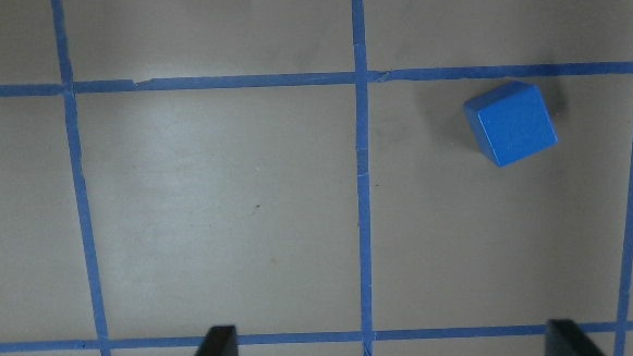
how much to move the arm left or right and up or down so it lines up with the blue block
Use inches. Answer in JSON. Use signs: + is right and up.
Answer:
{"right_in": 4.1, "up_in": 2.4}
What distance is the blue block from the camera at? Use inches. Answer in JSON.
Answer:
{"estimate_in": 14.8}
